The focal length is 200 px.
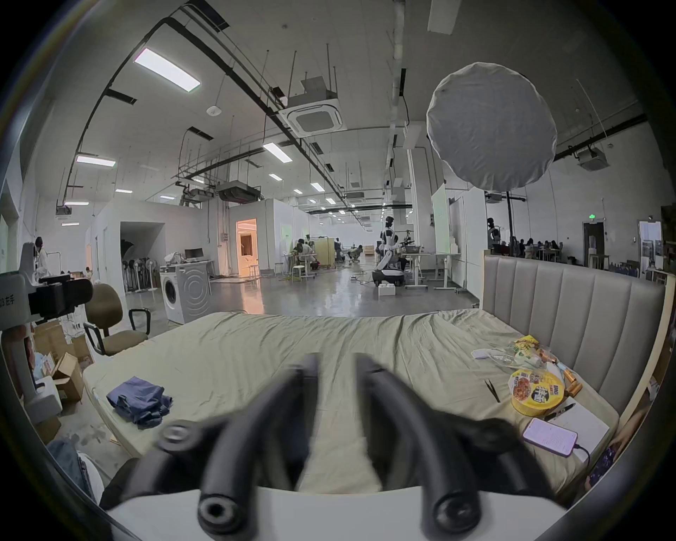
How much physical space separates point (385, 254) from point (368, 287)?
0.85 m

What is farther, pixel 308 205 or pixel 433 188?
pixel 308 205

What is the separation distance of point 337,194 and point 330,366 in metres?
8.20

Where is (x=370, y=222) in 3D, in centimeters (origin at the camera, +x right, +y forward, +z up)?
(131.0, 800.9, 196.9)

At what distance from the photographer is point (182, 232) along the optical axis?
6080 millimetres

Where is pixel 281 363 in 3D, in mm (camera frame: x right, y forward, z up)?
(-222, 704, -360)

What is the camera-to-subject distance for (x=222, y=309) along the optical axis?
10.585 ft

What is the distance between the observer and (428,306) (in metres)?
2.78

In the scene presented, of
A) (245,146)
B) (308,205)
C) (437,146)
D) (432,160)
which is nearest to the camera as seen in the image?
(437,146)

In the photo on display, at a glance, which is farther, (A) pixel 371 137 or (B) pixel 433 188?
(A) pixel 371 137

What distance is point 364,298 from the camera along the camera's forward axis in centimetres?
359.9

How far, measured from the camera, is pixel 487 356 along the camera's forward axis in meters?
0.57

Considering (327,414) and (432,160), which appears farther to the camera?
(432,160)

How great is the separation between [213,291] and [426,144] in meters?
8.10

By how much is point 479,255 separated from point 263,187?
27.824 feet

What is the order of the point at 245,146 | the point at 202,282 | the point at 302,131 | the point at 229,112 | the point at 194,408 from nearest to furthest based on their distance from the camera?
the point at 194,408 < the point at 202,282 < the point at 302,131 < the point at 229,112 < the point at 245,146

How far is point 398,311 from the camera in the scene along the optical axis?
8.924ft

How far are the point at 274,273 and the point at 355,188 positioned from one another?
514.7 centimetres

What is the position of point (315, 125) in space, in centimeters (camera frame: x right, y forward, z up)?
(-42.6, 309.4, 272.2)

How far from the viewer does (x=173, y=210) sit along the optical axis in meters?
5.64

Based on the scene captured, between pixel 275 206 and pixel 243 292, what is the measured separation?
4.07 meters

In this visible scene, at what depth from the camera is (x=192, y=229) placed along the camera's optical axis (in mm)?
6552

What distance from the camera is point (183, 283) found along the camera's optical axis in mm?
2183
